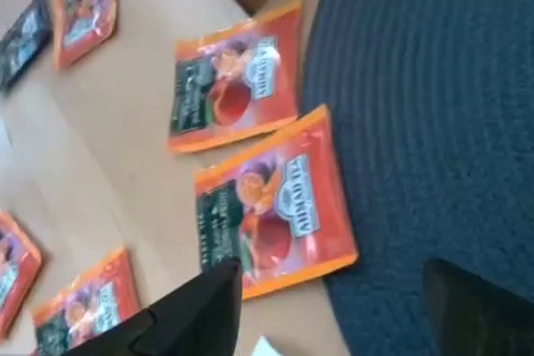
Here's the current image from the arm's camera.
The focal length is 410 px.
Q: I'm trying to figure out the layout here. Is the orange sachet at (95, 303) on the left or the right of the red-orange tea sachet at (271, 214) in the photo?
A: left
Q: Take the orange sachet at (95, 303) as the reference point: in the frame, is the red-orange tea sachet at (271, 214) up or down from it?
A: up
Q: If the camera-carrying gripper advances 30mm, do the fingertips stop short of the point even with the red-orange tea sachet at (271, 214)? Return a boolean.
A: True
